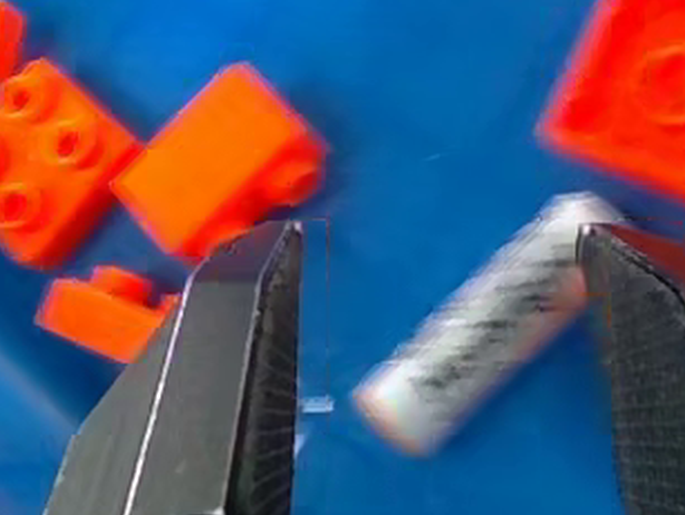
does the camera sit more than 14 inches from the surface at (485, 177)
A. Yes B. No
B. No

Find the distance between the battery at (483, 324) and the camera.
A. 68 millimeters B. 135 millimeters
B. 135 millimeters

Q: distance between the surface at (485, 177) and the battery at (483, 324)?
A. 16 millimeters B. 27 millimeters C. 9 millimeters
B. 27 millimeters

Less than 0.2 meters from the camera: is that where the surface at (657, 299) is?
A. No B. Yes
B. Yes

